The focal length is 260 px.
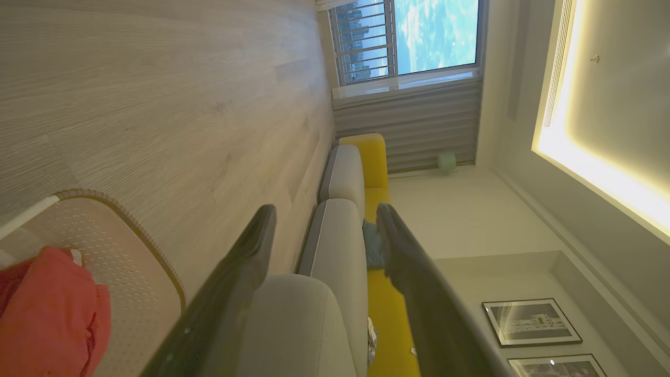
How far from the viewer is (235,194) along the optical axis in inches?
35.92

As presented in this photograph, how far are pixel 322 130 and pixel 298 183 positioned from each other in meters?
1.140

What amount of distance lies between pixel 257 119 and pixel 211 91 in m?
0.323

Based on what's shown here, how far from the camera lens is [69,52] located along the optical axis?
1.387 ft

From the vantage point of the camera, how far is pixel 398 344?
1547mm

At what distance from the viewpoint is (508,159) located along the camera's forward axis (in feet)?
12.112

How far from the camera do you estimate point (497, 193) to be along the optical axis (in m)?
3.355

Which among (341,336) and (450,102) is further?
(450,102)

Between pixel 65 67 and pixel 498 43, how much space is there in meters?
4.067

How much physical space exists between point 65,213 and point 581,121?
3737 millimetres

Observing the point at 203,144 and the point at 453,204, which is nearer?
the point at 203,144

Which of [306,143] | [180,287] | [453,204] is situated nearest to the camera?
[180,287]

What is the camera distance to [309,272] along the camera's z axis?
1.347 metres

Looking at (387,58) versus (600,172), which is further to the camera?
(387,58)

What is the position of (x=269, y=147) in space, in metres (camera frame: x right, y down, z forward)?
(-0.310, -0.159, 1.266)

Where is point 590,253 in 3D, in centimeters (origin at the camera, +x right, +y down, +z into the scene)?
(255.0, 72.5, 241.7)

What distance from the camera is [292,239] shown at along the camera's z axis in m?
1.433

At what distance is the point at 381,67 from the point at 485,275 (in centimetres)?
286.6

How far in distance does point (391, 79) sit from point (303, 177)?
250.5 cm

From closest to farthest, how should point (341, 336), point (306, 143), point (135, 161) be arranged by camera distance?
point (135, 161), point (341, 336), point (306, 143)

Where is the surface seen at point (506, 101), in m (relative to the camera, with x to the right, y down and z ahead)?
(2.426, -1.097, 3.530)

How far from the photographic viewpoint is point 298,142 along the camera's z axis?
1758 mm

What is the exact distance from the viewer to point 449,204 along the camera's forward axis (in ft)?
10.649
